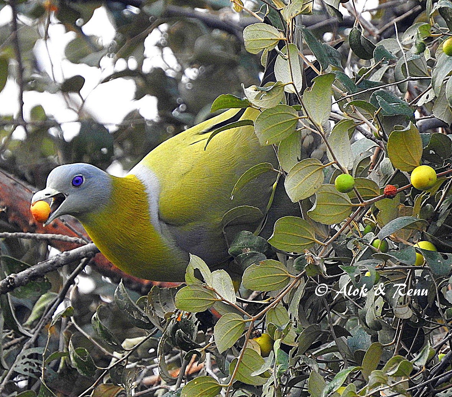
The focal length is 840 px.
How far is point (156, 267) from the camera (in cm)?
70.4
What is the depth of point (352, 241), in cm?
52.0
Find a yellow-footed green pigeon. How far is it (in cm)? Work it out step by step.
Position in the image: (174, 200)
Edge pixels: (46, 222), (281, 178)
Apparent size = √((281 - 46)² + (222 - 178)²) = 239 px
Real size ≈ 20.2 cm
Distance = focal length × real size / apparent size = 840 × 20.2 / 239 = 71.0 cm
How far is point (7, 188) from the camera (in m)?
0.896
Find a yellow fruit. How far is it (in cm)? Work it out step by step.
Position in the image: (423, 247)
Edge pixels: (415, 265), (428, 241)
Apparent size = √((428 - 415)² + (265 - 241)²) = 27 px
Real size ≈ 1.6 cm
Distance = focal length × real size / apparent size = 840 × 1.6 / 27 = 49.8 cm
